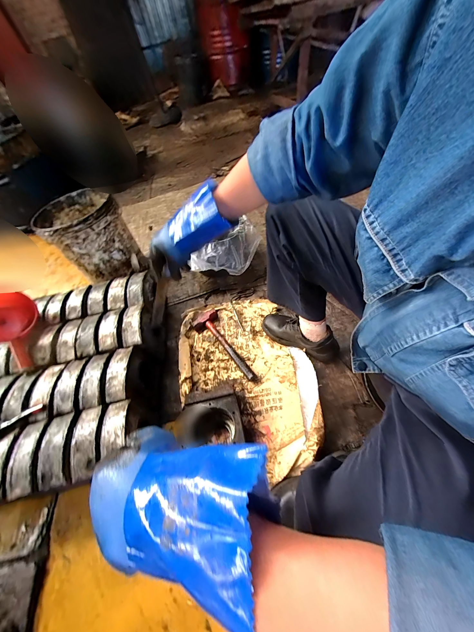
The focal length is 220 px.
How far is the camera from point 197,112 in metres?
1.41

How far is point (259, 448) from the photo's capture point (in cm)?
16.6

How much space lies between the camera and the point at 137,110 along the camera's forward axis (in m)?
1.61

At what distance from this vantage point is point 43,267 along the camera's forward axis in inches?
44.07

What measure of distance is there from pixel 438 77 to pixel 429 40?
34mm

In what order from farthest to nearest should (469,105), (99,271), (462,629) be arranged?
(99,271) > (469,105) > (462,629)

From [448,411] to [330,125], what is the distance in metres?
0.31

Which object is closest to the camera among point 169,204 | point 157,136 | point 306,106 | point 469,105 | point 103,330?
point 469,105

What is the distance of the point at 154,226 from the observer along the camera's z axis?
46.81 inches

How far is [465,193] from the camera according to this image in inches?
6.50

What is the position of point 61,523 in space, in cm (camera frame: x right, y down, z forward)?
(-44.1, 52.2, 55.6)

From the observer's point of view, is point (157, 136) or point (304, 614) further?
point (157, 136)

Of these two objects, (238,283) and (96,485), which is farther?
(238,283)

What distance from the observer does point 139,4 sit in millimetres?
1001

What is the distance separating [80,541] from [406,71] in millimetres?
969

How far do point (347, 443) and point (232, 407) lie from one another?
31.9 centimetres

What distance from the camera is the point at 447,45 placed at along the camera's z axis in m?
0.15

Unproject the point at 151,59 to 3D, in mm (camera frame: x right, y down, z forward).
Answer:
(-543, -1622, 1397)

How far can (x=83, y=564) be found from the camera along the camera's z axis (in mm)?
507

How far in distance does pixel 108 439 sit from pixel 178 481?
44.9 cm

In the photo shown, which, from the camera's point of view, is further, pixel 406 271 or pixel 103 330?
pixel 103 330

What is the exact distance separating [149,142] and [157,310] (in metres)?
1.56

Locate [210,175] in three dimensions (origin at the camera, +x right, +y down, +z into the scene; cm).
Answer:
(-15.8, -83.7, 131.2)
